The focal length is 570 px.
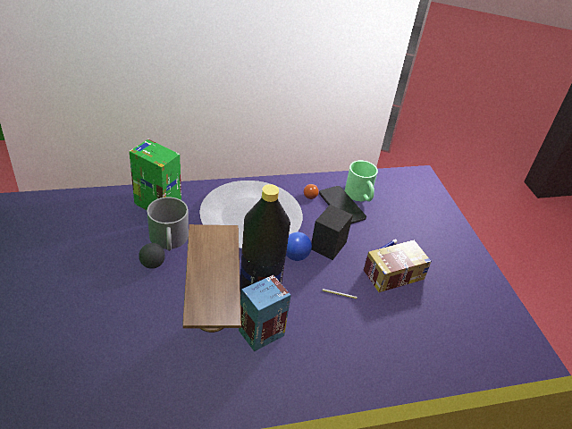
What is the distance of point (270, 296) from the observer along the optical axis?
106.9 cm

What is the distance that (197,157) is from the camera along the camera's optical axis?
187.3 cm

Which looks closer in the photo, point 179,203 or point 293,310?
point 293,310

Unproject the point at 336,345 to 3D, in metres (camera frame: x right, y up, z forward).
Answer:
(0.103, -0.268, 1.159)

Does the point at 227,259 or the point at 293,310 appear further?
the point at 293,310

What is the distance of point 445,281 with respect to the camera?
132.3 cm

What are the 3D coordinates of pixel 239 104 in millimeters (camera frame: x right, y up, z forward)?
(-147, 345, 1771)

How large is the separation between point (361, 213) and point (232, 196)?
1.100ft

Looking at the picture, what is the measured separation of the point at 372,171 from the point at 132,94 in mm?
738

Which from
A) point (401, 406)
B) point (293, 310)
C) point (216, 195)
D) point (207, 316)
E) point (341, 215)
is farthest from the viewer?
point (216, 195)

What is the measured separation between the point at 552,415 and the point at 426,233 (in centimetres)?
70.0

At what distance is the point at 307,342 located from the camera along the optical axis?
1.156 meters

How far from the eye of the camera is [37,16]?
1.459 meters

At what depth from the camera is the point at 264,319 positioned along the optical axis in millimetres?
1074

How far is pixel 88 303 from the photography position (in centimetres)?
117.5

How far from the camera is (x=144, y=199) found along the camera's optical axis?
138.0 cm

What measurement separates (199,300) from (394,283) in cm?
47.6
